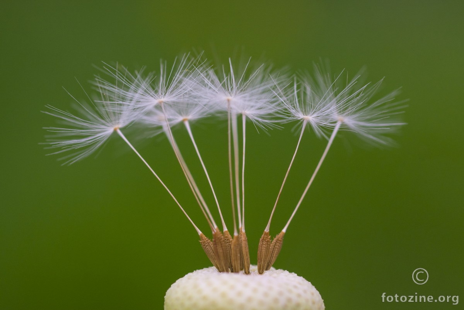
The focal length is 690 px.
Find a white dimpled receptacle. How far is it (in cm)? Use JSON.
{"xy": [242, 292], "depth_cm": 4.9}
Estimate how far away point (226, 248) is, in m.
0.054
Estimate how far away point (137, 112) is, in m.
0.061
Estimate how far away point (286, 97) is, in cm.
6.1
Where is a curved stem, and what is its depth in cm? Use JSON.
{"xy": [314, 173], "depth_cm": 5.5}
